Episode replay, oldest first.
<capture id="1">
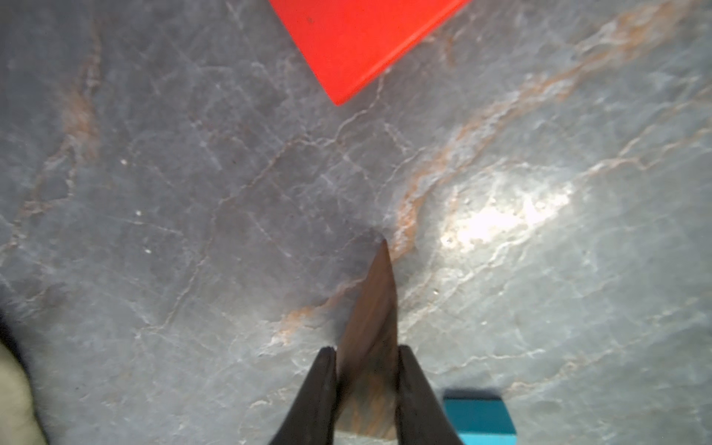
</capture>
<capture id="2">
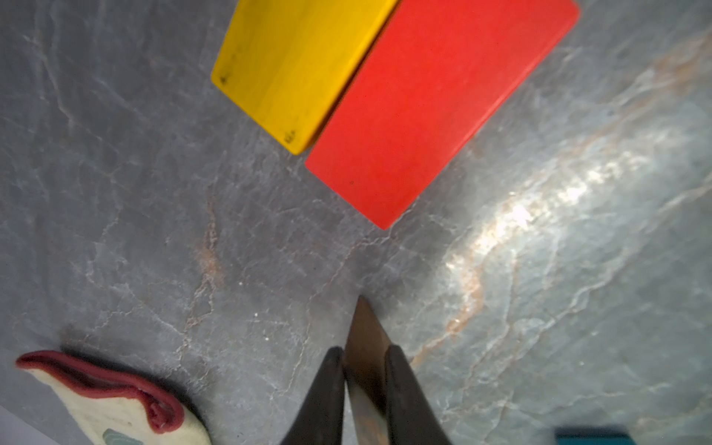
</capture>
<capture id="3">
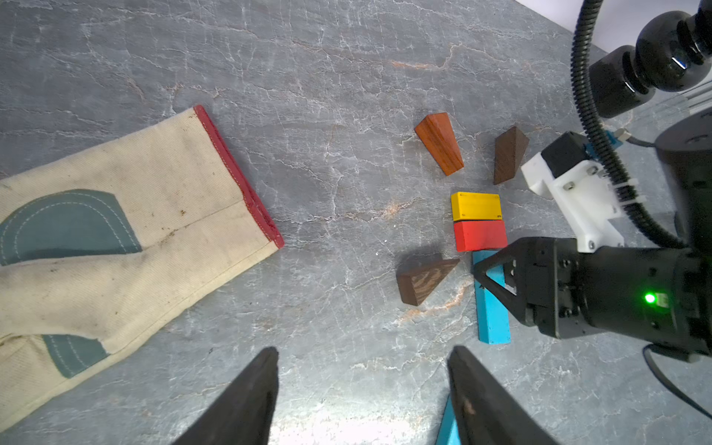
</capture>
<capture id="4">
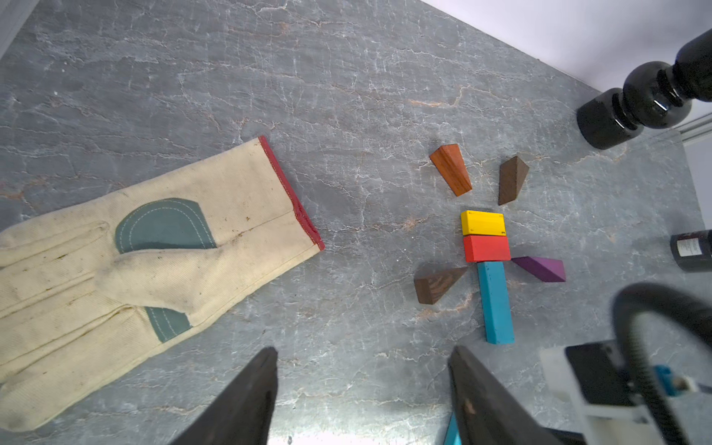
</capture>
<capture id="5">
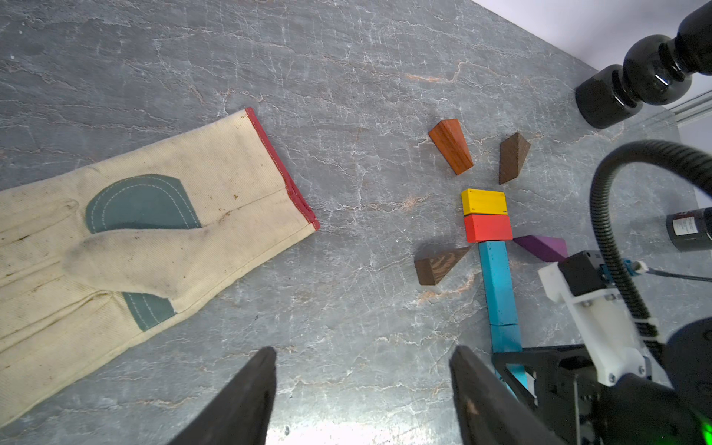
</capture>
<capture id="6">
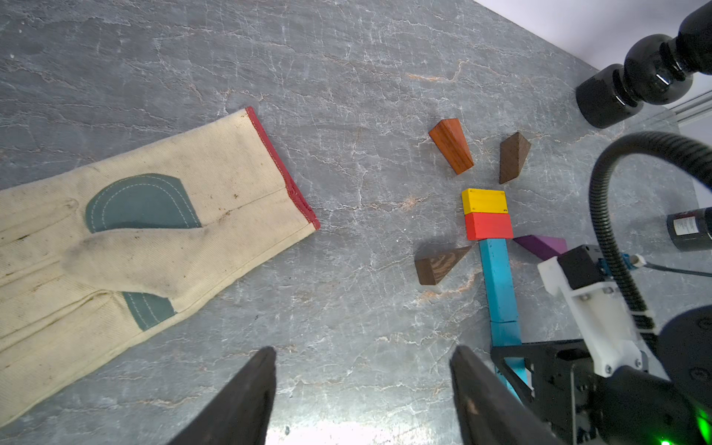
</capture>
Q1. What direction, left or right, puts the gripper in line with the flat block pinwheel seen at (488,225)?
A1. right

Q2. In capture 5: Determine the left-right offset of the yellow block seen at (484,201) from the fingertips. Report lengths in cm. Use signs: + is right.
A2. 15.7

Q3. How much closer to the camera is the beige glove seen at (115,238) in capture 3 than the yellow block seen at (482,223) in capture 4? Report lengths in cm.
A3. 14.7

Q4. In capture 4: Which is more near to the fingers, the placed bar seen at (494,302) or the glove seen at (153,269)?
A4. glove

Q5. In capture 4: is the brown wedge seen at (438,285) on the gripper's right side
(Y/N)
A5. Y

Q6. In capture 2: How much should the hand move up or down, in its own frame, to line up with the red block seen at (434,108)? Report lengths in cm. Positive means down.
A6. -8.3

